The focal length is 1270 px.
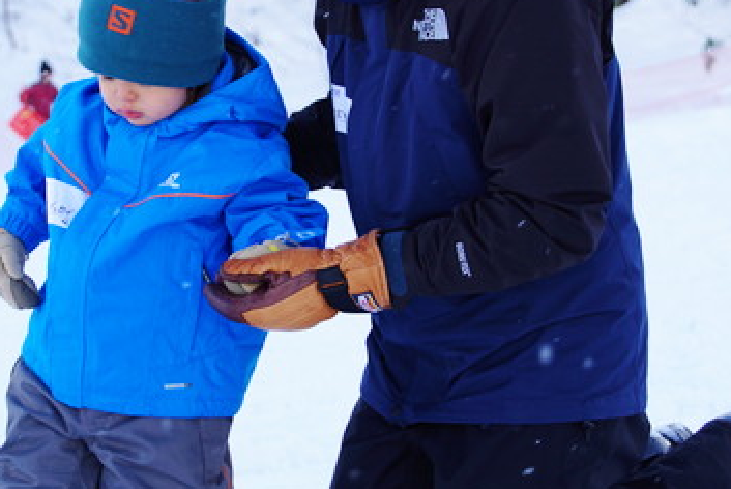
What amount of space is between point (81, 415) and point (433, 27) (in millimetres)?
931

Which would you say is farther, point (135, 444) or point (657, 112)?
point (657, 112)

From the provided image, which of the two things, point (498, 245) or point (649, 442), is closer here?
point (498, 245)

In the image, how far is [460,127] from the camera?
2.10 meters

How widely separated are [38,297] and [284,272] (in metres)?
0.62

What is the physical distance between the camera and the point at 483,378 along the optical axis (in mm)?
2170

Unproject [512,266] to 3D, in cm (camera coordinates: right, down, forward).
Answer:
(23, 3, 196)

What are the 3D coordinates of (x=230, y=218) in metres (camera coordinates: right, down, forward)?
(-0.24, -0.05, 2.27)

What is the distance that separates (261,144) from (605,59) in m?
0.63

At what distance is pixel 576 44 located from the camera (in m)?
1.94

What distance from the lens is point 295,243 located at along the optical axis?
2.16 meters

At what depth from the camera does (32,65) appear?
46.9 ft

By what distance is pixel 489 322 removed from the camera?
215 cm

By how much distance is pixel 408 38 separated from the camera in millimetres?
2125

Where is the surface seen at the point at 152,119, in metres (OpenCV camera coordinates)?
(-0.39, -0.23, 2.28)

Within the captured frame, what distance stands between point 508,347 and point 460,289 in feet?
0.70

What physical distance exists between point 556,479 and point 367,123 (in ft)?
2.25

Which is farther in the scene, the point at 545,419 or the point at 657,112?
the point at 657,112

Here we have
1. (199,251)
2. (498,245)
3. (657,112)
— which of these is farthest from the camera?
(657,112)

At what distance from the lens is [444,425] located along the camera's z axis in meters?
2.27

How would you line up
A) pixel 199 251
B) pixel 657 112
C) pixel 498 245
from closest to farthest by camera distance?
1. pixel 498 245
2. pixel 199 251
3. pixel 657 112

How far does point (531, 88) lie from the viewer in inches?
75.3

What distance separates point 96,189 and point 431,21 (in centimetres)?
70
